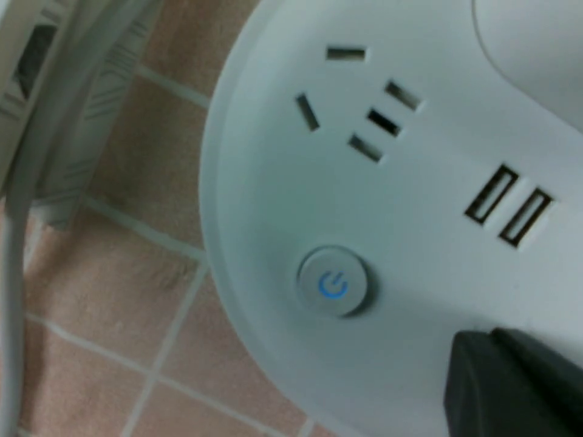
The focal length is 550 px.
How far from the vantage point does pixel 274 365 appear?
13.0cm

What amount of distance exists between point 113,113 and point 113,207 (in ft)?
0.084

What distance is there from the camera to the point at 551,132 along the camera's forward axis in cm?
11.4

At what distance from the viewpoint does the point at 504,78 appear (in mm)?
111

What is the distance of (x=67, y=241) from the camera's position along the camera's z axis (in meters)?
0.155

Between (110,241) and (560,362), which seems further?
(110,241)

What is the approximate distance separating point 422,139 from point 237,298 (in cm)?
5.4

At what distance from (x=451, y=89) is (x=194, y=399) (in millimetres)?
113

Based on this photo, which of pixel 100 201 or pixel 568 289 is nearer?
pixel 568 289

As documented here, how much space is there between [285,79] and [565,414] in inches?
3.17

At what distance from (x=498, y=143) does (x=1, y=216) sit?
132mm

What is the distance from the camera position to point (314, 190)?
0.389 feet

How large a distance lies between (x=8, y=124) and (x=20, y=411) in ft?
0.302

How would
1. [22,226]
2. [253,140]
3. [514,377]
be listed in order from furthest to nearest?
[22,226] → [253,140] → [514,377]

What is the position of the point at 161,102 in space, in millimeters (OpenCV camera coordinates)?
(-35, -31, 146)

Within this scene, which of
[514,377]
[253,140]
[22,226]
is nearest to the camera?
[514,377]

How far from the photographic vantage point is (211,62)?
0.469 feet

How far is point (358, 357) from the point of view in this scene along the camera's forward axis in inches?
4.96

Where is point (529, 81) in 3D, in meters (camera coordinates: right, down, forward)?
(0.044, -0.026, 0.105)

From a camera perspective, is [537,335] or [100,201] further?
[100,201]

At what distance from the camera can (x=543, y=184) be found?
4.56 inches

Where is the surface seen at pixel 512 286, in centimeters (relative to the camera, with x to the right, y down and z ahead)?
(4.8, 1.5, 12.0)

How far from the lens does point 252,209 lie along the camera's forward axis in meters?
0.121
